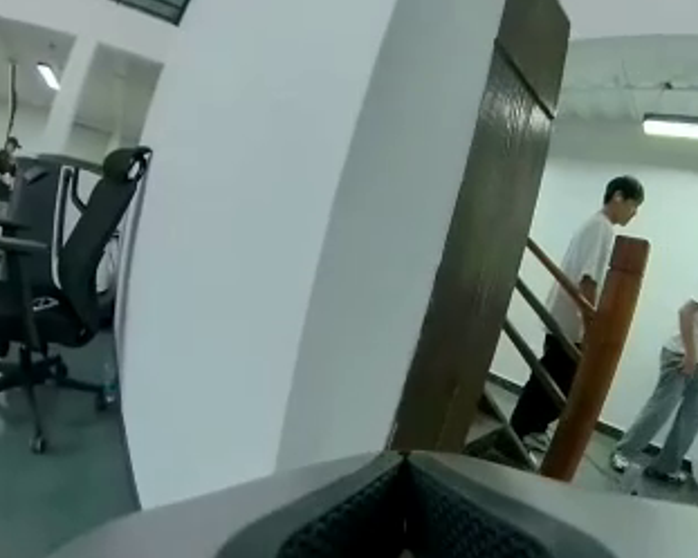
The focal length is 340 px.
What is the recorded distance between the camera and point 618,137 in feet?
6.891

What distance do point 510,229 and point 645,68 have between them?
7.624 ft

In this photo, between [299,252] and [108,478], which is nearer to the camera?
[299,252]

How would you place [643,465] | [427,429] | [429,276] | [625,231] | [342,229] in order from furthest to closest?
[625,231]
[643,465]
[427,429]
[429,276]
[342,229]

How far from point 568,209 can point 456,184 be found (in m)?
2.855

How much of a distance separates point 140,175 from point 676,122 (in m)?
2.817

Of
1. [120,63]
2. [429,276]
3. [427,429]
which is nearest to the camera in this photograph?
[429,276]

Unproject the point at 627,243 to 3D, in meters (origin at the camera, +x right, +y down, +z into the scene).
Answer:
(1.122, -0.157, 1.097)

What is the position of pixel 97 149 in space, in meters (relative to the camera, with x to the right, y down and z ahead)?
(-5.335, -2.709, 6.245)

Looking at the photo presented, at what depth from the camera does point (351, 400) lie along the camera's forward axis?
8.84 inches

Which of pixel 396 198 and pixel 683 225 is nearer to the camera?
pixel 396 198

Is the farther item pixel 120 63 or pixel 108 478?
pixel 120 63

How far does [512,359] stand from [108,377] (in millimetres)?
2981

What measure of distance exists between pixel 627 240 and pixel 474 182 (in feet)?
4.389

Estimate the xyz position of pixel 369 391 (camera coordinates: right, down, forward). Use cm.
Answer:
(1.3, 8.0, 23.2)

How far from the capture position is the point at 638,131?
1.967 meters

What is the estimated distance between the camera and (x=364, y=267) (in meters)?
0.206

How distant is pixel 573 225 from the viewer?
239.9 centimetres

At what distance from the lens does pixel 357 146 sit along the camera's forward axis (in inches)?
7.26

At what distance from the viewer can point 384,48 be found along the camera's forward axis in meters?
0.176

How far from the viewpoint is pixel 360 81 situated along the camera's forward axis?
0.183 m

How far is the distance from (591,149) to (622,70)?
85.4 cm

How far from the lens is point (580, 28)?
1.288 m
